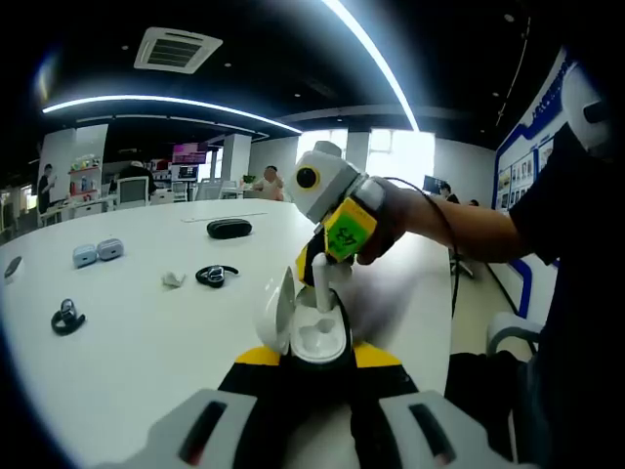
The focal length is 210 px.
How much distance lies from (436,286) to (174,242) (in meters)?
0.415

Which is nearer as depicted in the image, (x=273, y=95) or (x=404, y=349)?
(x=404, y=349)

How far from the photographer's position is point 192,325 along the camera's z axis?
4.94 inches

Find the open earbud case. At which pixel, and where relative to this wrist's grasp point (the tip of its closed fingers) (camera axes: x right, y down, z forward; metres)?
(301, 322), offset (-0.005, -0.013, -0.027)

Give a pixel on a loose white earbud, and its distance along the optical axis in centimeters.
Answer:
(173, 279), 16.9 centimeters

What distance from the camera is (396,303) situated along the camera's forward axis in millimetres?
192

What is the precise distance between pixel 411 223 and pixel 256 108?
4.867 m

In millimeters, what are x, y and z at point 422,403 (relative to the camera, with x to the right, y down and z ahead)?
(36, 53, 48)

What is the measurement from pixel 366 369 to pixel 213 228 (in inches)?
13.93

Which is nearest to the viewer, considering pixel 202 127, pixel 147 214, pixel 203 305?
pixel 203 305

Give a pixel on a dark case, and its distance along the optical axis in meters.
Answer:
(229, 228), 0.359 meters

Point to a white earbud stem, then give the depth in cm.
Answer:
(320, 284), 10.6 cm

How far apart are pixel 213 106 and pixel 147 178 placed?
8.230 ft

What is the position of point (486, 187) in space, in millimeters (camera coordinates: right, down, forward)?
(3565, -1251, 3121)

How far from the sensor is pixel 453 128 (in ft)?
10.458

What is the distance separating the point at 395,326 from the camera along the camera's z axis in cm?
15.5

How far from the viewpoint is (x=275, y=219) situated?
588 mm

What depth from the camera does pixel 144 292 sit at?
0.480 ft

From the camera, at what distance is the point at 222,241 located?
0.330m

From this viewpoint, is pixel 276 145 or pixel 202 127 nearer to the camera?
pixel 202 127

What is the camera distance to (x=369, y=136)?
4.346m

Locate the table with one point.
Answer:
[147,342]
